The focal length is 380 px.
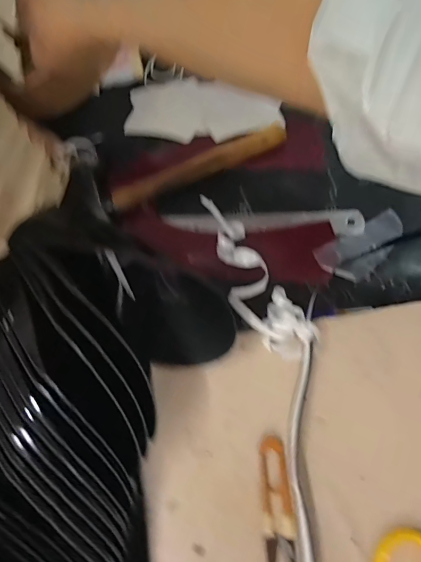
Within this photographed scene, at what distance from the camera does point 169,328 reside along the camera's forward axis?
353 millimetres

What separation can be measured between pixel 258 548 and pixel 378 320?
0.21 meters

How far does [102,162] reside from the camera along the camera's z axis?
1.486 ft

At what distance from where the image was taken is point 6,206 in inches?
14.86

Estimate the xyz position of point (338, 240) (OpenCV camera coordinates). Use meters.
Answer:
(0.135, -0.043, 0.403)

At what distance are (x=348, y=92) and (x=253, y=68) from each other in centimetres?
10.5

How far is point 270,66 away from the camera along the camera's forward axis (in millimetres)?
287

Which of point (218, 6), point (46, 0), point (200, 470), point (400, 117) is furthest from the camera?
point (46, 0)

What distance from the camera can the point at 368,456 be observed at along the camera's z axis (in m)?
0.32

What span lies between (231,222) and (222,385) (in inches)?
6.74

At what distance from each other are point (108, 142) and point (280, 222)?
0.766 feet

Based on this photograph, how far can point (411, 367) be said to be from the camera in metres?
0.34

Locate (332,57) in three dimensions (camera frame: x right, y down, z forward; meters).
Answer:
(0.068, -0.124, 0.212)

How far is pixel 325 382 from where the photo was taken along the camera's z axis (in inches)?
13.25

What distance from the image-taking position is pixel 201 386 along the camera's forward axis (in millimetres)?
340

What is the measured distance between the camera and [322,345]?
34.4 centimetres

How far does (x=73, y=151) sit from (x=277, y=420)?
0.37 m

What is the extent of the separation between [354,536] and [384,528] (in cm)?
2.4

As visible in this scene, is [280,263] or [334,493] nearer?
[334,493]

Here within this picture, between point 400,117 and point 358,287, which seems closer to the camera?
point 400,117

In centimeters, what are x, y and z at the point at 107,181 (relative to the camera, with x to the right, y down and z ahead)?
(-12.1, -11.7, 45.2)

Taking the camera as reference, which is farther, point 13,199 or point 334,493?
point 13,199

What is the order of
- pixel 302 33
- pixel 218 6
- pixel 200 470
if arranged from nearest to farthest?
pixel 302 33, pixel 218 6, pixel 200 470
